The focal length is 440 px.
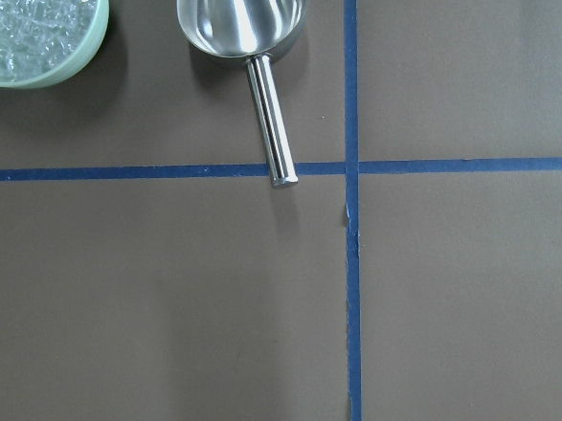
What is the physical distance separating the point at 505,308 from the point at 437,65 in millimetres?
197

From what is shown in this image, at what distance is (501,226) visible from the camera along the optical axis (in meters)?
0.345

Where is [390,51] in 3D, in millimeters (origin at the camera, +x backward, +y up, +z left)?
(-351, 127, -87)

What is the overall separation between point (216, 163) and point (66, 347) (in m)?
0.197

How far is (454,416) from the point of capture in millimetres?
346

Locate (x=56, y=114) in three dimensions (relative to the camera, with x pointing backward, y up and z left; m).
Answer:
(-0.368, 0.081, 0.189)

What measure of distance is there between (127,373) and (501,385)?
295mm

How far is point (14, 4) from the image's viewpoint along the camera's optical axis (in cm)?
33.5

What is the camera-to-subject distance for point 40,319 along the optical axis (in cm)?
36.7

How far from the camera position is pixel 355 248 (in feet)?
1.154

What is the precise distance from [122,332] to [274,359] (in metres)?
0.127

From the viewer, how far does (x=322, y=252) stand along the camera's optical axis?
1.159 feet

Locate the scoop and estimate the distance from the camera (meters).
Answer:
[247,20], 0.332 meters

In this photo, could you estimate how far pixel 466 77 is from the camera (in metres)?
0.348

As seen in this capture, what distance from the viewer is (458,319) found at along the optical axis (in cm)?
34.6
